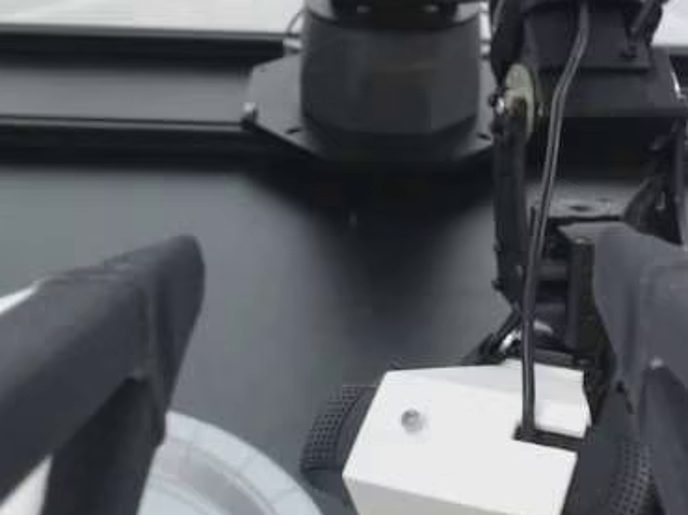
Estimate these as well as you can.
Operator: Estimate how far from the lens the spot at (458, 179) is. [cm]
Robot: 76.3 cm
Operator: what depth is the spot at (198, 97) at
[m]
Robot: 0.872 m
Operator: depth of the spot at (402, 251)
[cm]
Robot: 69.0 cm
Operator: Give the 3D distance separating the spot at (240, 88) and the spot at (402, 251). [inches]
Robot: 10.1 in
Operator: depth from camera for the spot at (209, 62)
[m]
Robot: 0.929 m
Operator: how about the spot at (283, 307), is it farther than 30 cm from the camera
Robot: yes
